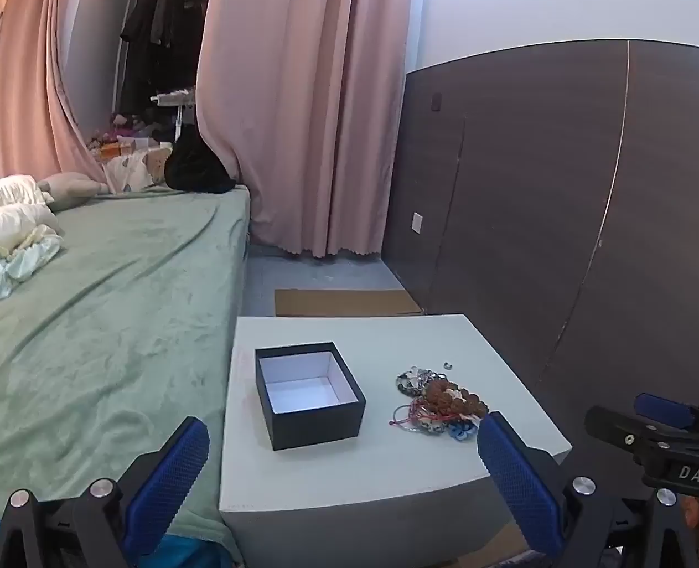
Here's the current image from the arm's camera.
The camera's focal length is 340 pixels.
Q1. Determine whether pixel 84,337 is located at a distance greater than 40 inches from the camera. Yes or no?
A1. no

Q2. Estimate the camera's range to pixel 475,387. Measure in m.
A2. 0.477 metres

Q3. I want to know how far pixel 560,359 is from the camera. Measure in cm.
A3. 77.7 centimetres

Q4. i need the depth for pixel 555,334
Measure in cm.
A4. 80.4 centimetres

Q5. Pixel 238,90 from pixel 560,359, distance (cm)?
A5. 179.2 centimetres

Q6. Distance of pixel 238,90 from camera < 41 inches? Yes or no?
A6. no

